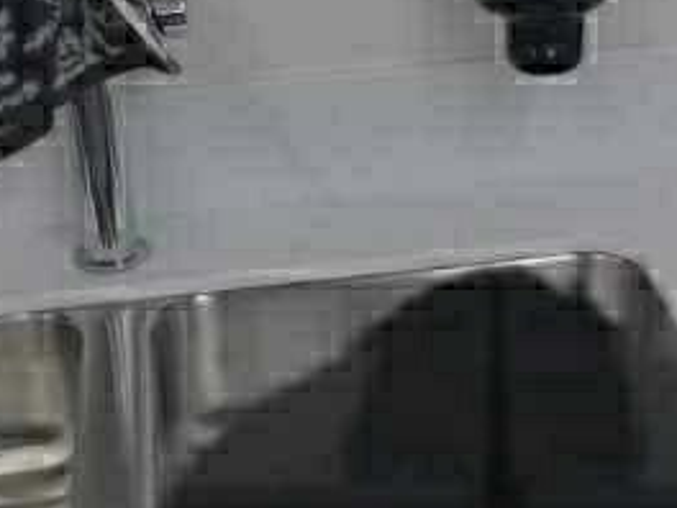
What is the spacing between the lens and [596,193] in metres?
1.24

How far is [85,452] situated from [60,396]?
166 mm

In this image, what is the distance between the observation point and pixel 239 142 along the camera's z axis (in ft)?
4.03

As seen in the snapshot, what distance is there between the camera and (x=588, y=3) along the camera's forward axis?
1123mm

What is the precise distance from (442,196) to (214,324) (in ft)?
0.67

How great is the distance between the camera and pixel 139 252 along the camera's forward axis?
3.922 feet

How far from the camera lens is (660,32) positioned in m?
1.23

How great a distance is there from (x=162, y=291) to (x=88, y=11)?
0.642 ft

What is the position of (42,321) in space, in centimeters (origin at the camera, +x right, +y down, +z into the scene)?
(-19.5, 4.5, 116.0)

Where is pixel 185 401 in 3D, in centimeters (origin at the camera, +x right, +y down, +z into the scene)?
(-10.2, 10.0, 117.1)

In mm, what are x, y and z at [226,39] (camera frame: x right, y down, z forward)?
(-76, -149, 1198)

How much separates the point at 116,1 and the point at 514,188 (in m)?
0.35

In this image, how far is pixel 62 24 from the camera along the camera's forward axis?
1.08 meters

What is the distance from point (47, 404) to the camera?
1.18 metres

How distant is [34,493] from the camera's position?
1.18 metres

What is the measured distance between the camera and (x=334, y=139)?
123.4 centimetres

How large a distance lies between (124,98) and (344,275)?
199 millimetres
